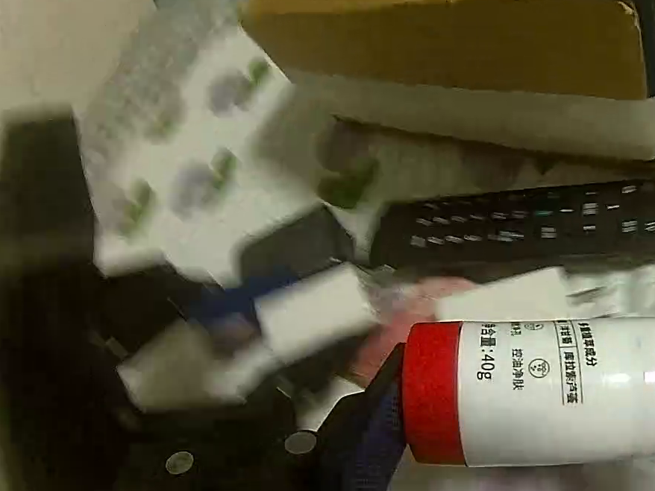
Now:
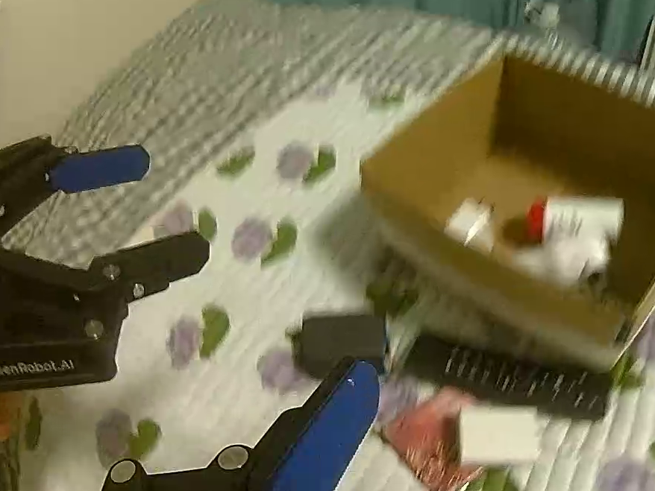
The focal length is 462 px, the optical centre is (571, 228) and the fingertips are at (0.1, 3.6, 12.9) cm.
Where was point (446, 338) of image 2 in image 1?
[418, 204]
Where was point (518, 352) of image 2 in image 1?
[521, 185]
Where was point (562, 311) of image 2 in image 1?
[551, 64]
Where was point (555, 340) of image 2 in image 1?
[562, 134]
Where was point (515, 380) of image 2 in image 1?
[520, 224]
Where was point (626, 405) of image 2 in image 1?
out of view
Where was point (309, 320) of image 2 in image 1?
[249, 247]
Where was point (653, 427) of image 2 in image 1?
out of view
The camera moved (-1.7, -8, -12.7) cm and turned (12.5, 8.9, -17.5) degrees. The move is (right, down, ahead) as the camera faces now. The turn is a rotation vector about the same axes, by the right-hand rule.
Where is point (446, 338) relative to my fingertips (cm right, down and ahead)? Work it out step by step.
Same point in image 1: (418, 204)
Lens distortion: small
Corrected for the turn = (418, 204) rotated by (-12.5, -8.9, 17.5) degrees = (334, 246)
Shift in x = 334 - 446 = -112 px
Pixels from centre = 334 - 571 = -237 px
Depth = (focal length · move right - pixels from centre · move ahead) / shift = (462 · (-1.7) - (-237) · (-12.7)) / (-112) = (-785.4 - 3009.9) / (-112) = -3795.3 / (-112) = 33.9 cm
Right of the camera ≈ -9.6 cm
Down from the camera ≈ 8.5 cm
Offset = (right, down, depth) - fingertips = (-9.6, 8.5, 33.9) - (0.1, 3.6, 12.9) = (-9.7, 4.9, 21.0) cm
Would the fingertips close on that exact spot? no
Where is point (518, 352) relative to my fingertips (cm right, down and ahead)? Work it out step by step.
Same point in image 1: (521, 185)
Lens distortion: small
Corrected for the turn = (521, 185) rotated by (-12.5, -8.9, 17.5) degrees = (448, 260)
Shift in y = 260 - 352 = -92 px
Pixels from centre = 260 - 228 = 32 px
Depth = (focal length · move down - pixels from centre · move ahead) / shift = (462 · (-8) - 32 · (-12.7)) / (-92) = (-3696 - (-406.4)) / (-92) = -3289.6 / (-92) = 35.8 cm
Right of the camera ≈ -4.2 cm
Down from the camera ≈ 9.9 cm
Offset = (right, down, depth) - fingertips = (-4.2, 9.9, 35.8) - (0.1, 3.6, 12.9) = (-4.3, 6.3, 22.9) cm
Would the fingertips close on that exact spot? no
